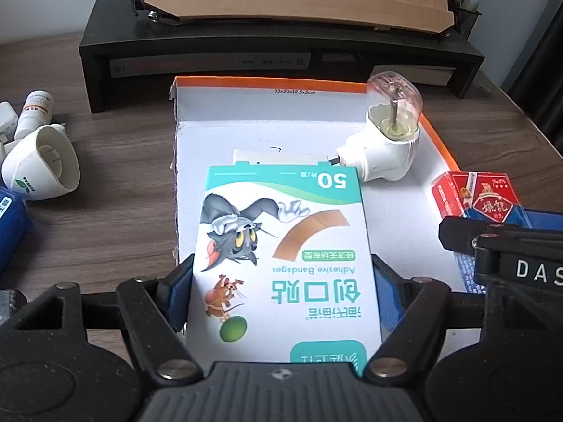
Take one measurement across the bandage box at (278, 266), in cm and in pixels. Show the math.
Real span ≈ 6.4 cm
Edges: (194, 265), (372, 268)
Span in the image = √((372 - 194)² + (268 - 265)²) = 178 px
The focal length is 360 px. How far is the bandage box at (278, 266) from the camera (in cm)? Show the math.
Depth = focal length · real span / span in the image = 360 · 6.4 / 178 = 12.9 cm
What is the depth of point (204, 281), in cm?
12.0
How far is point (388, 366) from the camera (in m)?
0.061
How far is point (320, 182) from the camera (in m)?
0.150
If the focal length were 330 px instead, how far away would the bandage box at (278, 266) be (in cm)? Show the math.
Depth = focal length · real span / span in the image = 330 · 6.4 / 178 = 11.9 cm
